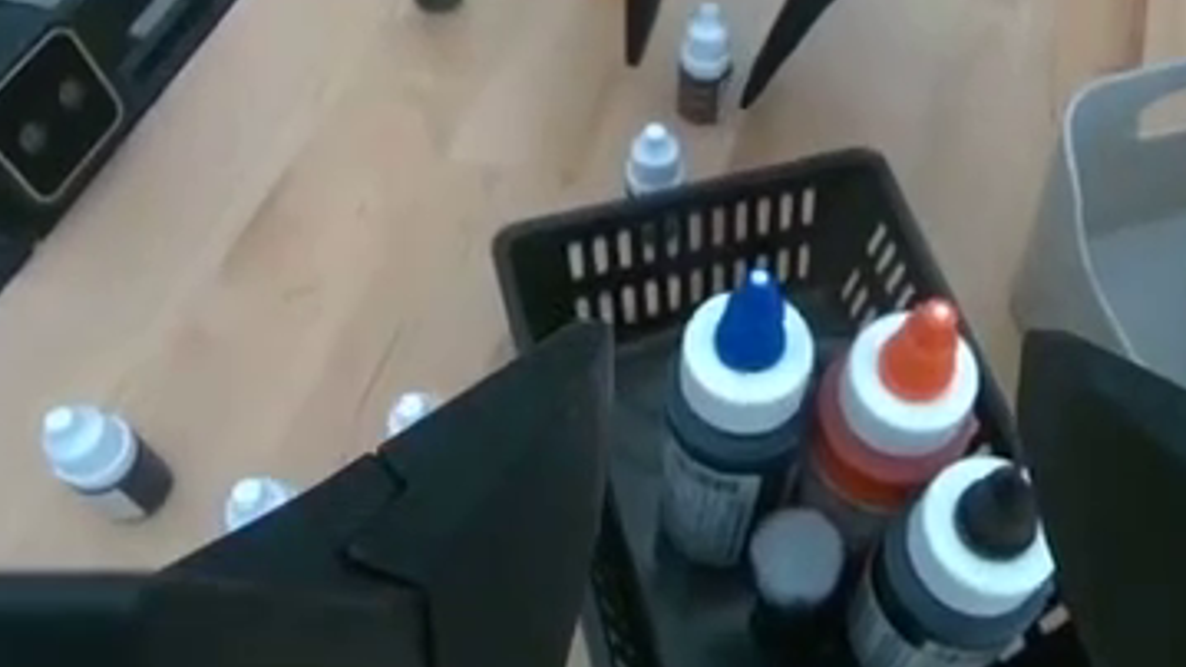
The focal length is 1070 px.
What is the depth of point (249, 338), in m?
0.320
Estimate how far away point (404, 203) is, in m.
0.351
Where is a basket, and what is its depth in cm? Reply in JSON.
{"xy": [626, 259], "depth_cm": 30.8}
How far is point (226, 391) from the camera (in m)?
0.310
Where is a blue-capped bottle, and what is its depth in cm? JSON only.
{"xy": [735, 404], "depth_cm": 22.0}
